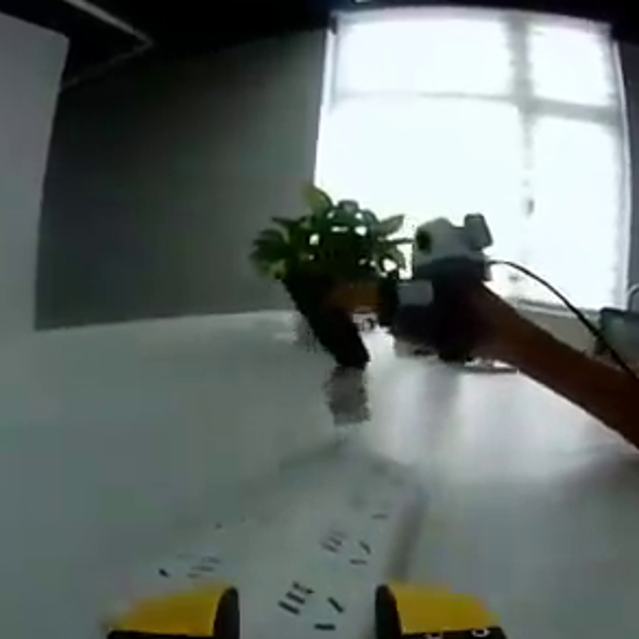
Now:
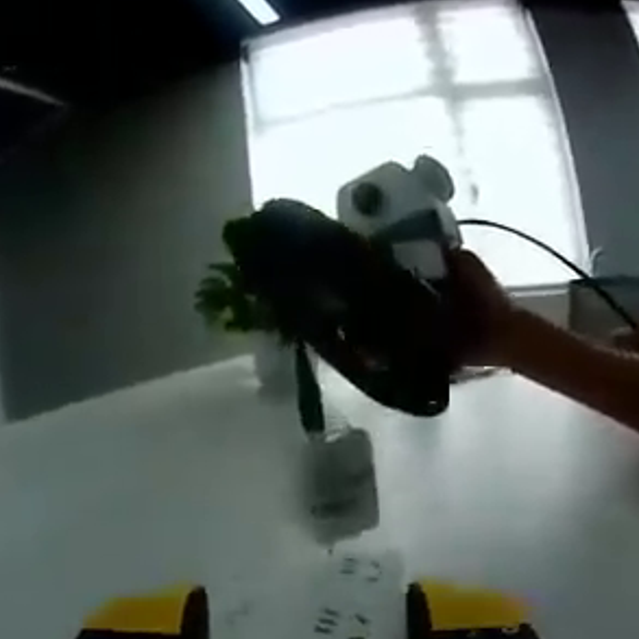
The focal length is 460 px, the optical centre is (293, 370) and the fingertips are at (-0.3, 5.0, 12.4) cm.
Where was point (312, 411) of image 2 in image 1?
[351, 352]
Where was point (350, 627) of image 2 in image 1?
[348, 549]
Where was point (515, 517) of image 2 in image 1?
[504, 489]
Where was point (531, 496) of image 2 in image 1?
[521, 475]
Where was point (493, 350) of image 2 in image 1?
[511, 353]
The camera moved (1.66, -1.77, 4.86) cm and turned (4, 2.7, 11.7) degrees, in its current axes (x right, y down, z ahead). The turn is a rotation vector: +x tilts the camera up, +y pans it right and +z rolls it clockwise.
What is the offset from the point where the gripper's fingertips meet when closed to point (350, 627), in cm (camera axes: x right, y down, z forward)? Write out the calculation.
Same point in image 1: (348, 549)
Lens distortion: too large to triangulate
Depth ≈ 20.6 cm
Right of the camera ≈ 2.9 cm
Down from the camera ≈ 13.0 cm
Offset = (right, down, depth) − fingertips = (2.9, 13.0, 20.6) − (-0.3, 5.0, 12.4) = (3.2, 8.0, 8.2) cm
Would the fingertips close on that exact spot? no
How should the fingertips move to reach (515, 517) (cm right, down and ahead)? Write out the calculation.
Same point in image 1: (504, 489)
Lens distortion: too large to triangulate
Depth ≈ 28.6 cm
Right of the camera ≈ 15.7 cm
Down from the camera ≈ 10.5 cm
Offset = (right, down, depth) − fingertips = (15.7, 10.5, 28.6) − (-0.3, 5.0, 12.4) = (16.0, 5.5, 16.2) cm
Would the fingertips close on that exact spot? no
